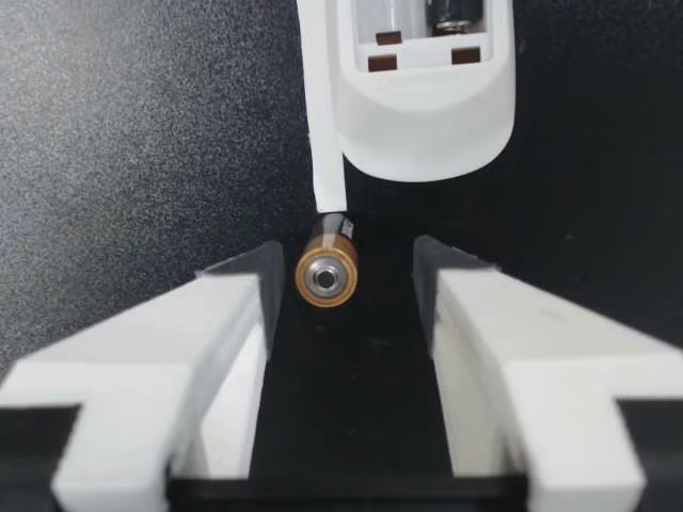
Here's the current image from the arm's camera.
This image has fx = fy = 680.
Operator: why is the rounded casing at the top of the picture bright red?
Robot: it isn't red, the rounded casing at the top is white.
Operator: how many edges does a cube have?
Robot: twelve edges
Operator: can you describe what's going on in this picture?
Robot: a gripper with white and black fingers is open over a dark surface, with a loose battery between its fingertips. above that is a white device with its battery compartment open, and a narrow white strip lies alongside it.
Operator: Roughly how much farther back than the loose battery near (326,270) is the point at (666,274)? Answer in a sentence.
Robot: The depth gap between the loose battery near (326,270) and the farther point at (666,274) is 45 mm.
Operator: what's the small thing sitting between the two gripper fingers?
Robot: it's a battery with a copper-coloured end.
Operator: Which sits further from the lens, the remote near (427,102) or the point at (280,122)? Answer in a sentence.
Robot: Of the point at (280,122) and the remote near (427,102), the more distant from the viewpoint is the point at (280,122).
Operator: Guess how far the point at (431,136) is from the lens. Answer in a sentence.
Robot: The distance from the camera to the point at (431,136) comes out to 169 mm.
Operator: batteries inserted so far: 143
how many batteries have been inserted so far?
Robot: 143 batteries
